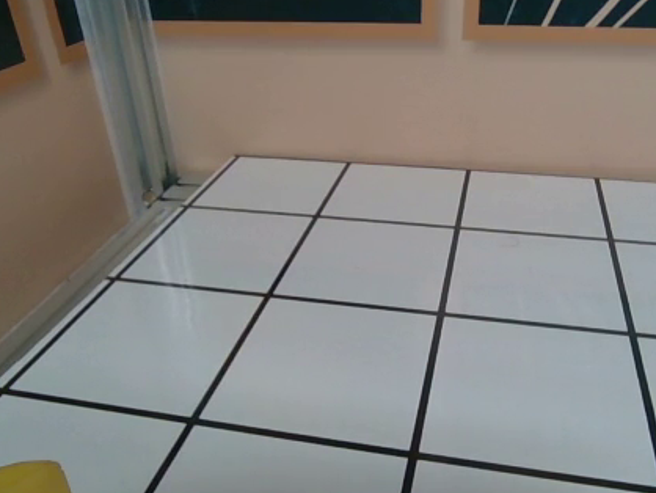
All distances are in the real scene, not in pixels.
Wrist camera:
Find the distance between point (619, 415) and point (470, 206).
Answer: A string stretched from point (619, 415) to point (470, 206) would measure 212 millimetres.
I want the depth gap: how far behind point (619, 415) is point (267, 120)?
Answer: Behind point (619, 415), at a greater camera distance, sits point (267, 120), by 268 millimetres.
What is the depth value of point (570, 288)?
Answer: The camera sees point (570, 288) at a depth of 350 millimetres.
